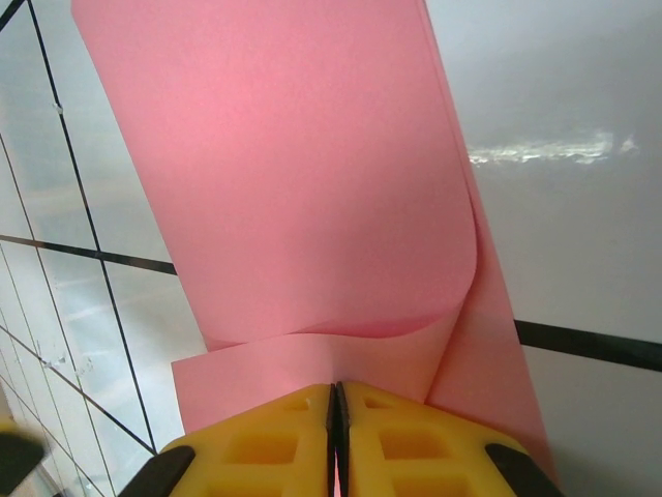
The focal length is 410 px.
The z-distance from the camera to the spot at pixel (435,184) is 0.065 metres.
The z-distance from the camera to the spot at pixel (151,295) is 0.148 metres.
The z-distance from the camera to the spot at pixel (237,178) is 0.097 metres.
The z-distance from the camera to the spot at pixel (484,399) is 0.070 metres.
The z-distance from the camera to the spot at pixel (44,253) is 0.228 metres.
